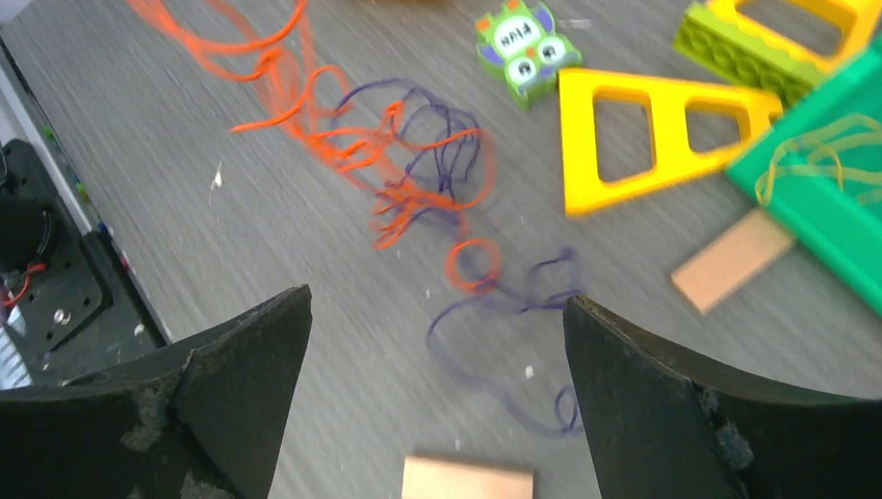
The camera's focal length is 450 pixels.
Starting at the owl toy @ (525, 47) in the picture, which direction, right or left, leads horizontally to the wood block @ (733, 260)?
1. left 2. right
2. right

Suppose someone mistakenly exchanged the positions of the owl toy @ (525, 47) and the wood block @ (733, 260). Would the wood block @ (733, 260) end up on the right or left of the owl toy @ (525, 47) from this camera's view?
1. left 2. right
1. left

